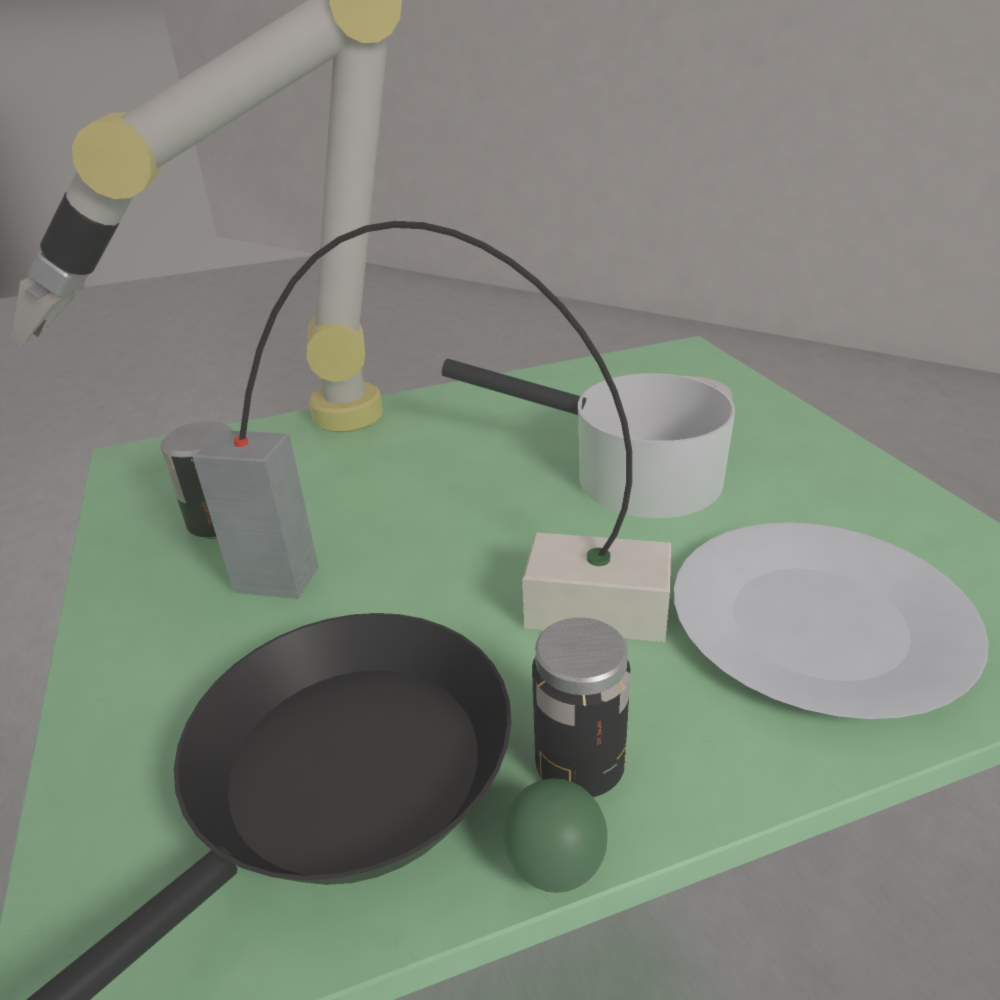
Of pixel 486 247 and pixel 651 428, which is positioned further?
pixel 651 428

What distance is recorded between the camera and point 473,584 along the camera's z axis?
2.506ft

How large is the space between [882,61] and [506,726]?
10.166 feet

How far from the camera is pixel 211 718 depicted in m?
0.592

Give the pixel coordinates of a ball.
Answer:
[555,835]

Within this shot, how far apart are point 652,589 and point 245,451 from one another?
37.2cm

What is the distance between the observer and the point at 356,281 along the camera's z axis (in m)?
0.968

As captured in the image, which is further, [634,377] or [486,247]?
[634,377]

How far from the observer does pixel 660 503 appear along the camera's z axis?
83.3 cm

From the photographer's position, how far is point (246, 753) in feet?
1.966

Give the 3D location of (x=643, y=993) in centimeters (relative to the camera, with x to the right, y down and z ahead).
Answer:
(22.5, 77.2, 122.0)

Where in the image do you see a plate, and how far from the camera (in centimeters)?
(831,620), 69.1 centimeters

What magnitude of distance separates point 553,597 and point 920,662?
0.999 ft

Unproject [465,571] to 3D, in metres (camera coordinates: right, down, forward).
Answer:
(-0.035, 0.072, 0.782)

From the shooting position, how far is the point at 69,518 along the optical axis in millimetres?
2459

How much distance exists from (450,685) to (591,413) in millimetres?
406

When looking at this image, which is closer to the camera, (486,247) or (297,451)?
(486,247)

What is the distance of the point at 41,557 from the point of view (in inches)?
90.08

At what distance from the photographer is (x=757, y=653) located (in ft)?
2.166
